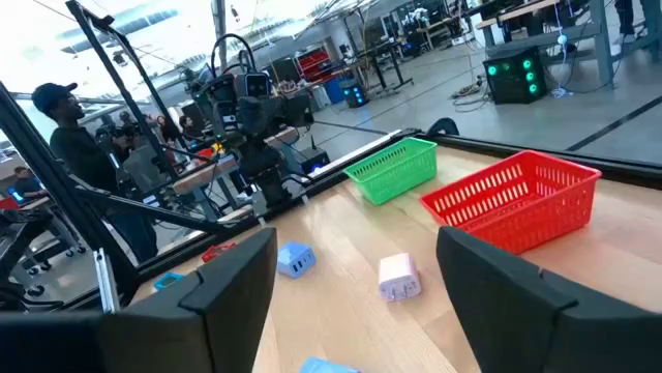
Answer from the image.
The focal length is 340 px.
Query: Which has the shorter real-world length, the green basket @ (398,167) or the white charger block @ (398,275)?
Result: white charger block
Query: what sideways direction should the red basket @ (494,198) move in to be centred in the image horizontally?
Result: left
Query: What is the depth of the white charger block @ (398,275) relative to the green basket @ (398,167), as seen from the camera: farther or closer?
Result: closer
Query: relative to the green basket @ (398,167), is the white charger block @ (398,275) down or up in the photo
Result: down
Query: Which way in the image, up or down, should the robot move the red basket @ (494,198) to put it at the white charger block @ (398,275)?
Result: down
